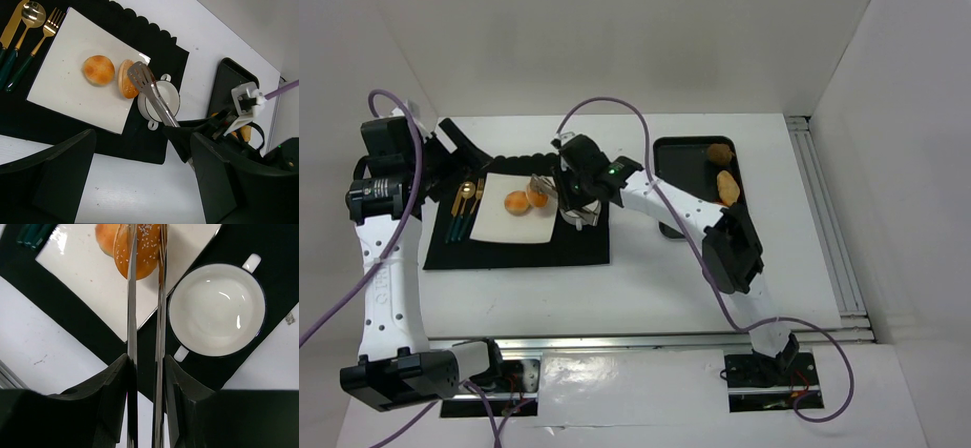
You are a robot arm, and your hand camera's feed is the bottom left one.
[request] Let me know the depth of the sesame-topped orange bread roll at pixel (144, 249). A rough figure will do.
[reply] Looks like 19 centimeters.
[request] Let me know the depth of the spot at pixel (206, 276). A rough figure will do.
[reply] Looks like 22 centimeters.
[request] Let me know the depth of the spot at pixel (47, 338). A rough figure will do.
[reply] Looks like 34 centimeters.
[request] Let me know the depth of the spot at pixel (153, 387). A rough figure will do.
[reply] Looks like 28 centimeters.
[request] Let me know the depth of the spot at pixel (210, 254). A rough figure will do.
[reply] Looks like 24 centimeters.
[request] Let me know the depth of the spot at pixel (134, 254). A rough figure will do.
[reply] Looks like 17 centimeters.
